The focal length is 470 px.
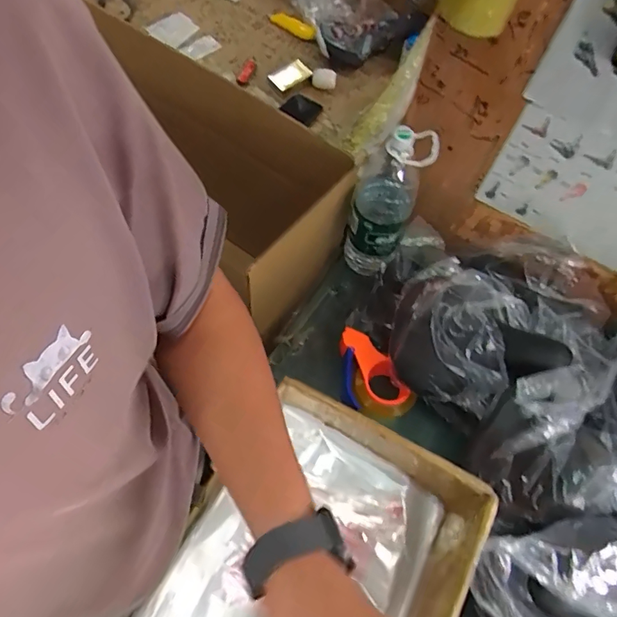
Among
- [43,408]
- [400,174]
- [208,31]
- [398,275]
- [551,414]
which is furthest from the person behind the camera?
[208,31]

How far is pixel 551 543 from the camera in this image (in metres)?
0.512

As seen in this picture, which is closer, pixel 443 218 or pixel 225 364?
pixel 225 364

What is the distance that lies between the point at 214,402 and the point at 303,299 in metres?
0.579

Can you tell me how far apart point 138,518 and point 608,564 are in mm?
499

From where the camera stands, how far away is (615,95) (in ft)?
1.896

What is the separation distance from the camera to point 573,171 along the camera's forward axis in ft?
2.219

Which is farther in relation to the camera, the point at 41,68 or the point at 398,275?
the point at 398,275

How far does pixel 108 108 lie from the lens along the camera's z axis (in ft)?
0.733

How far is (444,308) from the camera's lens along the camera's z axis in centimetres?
64.5

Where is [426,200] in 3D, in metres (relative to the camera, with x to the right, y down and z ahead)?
(0.226, -0.206, 0.896)

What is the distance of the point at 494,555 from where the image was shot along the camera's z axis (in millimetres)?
480

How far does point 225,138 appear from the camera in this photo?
0.985 metres

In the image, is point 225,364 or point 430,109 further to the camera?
point 430,109

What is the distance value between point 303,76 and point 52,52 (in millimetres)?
922

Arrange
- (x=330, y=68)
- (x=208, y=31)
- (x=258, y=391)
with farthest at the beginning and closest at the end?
(x=208, y=31) → (x=330, y=68) → (x=258, y=391)

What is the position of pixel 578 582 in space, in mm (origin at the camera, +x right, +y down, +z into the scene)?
(281, 286, 487)

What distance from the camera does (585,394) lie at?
0.591 metres

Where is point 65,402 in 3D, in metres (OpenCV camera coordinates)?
(-0.116, 0.045, 0.224)

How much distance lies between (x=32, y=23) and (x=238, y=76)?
0.967 m

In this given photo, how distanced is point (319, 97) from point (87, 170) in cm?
92.0

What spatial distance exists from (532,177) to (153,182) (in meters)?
0.642

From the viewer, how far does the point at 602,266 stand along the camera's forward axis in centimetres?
77.1
